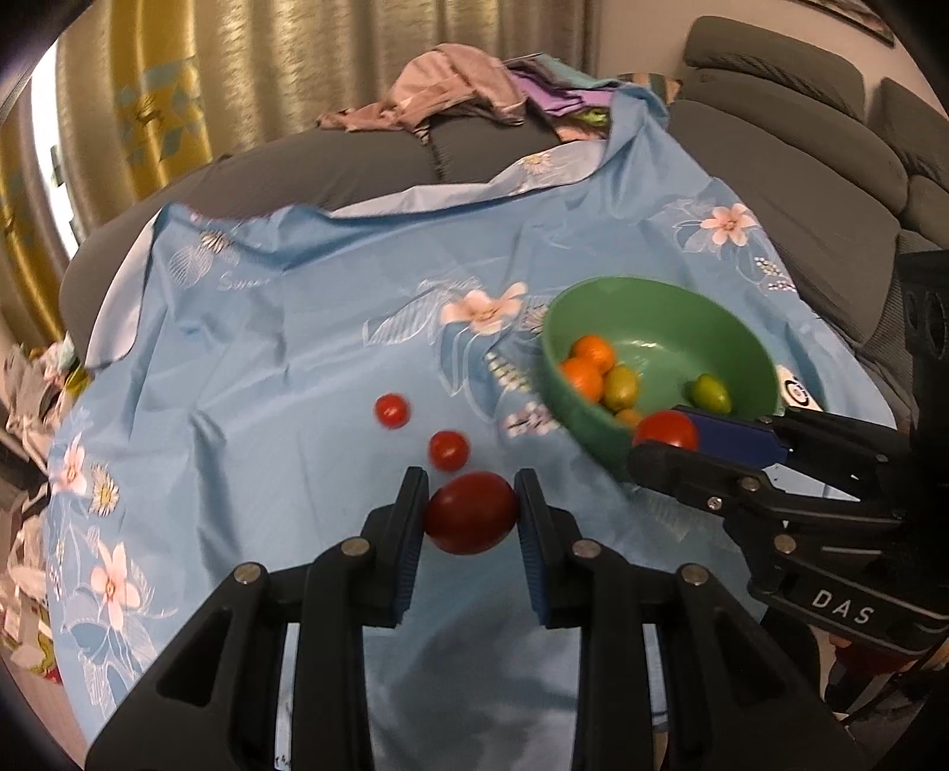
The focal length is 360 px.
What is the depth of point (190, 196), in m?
0.380
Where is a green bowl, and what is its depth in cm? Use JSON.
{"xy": [670, 333], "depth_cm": 32.9}
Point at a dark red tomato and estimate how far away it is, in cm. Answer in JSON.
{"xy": [473, 512], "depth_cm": 10.0}
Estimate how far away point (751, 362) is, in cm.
25.4
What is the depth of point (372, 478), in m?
0.266
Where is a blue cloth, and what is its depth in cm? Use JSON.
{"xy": [229, 437], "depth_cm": 28.6}
